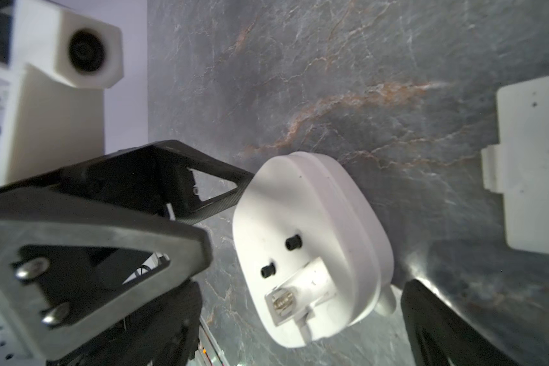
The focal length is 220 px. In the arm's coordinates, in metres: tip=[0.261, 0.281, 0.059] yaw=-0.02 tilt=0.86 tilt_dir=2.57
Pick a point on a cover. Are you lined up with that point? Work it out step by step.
Cover: pixel (530, 166)
Going straight down, the gripper lands at: (315, 284)
Error right in the picture: about 0.069 m
Error up in the picture: about 0.053 m
Picture right, in the arm's axes = (cos(yaw), sin(yaw)) = (cos(-0.02), sin(-0.02)) = (1.000, -0.020)
Picture up, in the arm's axes = (-sin(yaw), cos(yaw)) = (0.020, 1.000)
Move = error right * picture right + error up * picture up = 0.069 * (1.000, -0.020) + 0.053 * (0.020, 1.000) = (0.070, 0.052) m
Goal = tip + move = (0.261, 0.281) + (0.070, 0.052) = (0.331, 0.333) m
Distance to move = sqrt(0.070^2 + 0.052^2) = 0.087 m
Lined up (within 0.02 m)? 0.087 >= 0.02, so no
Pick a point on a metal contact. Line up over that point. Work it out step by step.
Metal contact: pixel (283, 300)
Going straight down, the gripper lands at: (315, 284)
Error right in the picture: about -0.017 m
Error up in the picture: about -0.013 m
Picture right, in the arm's axes = (cos(yaw), sin(yaw)) = (cos(-0.02), sin(-0.02)) = (1.000, -0.020)
Picture up, in the arm's axes = (-sin(yaw), cos(yaw)) = (0.020, 1.000)
Move = error right * picture right + error up * picture up = -0.017 * (1.000, -0.020) + (-0.013) * (0.020, 1.000) = (-0.017, -0.013) m
Goal = tip + move = (0.261, 0.281) + (-0.017, -0.013) = (0.244, 0.268) m
Distance to move = sqrt((-0.017)^2 + (-0.013)^2) = 0.021 m
Lined up already (within 0.02 m)? 0.021 >= 0.02, so no
